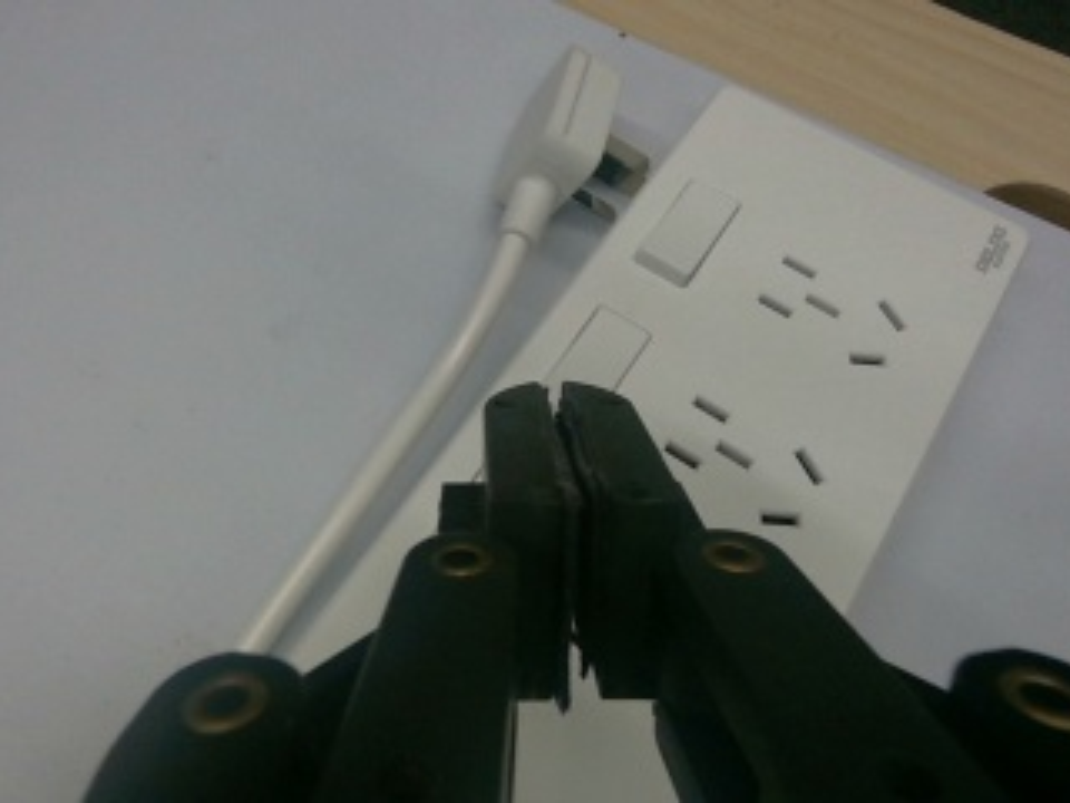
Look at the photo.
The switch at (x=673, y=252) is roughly 1.3 cm across.
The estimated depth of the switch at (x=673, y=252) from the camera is 16.8 cm.
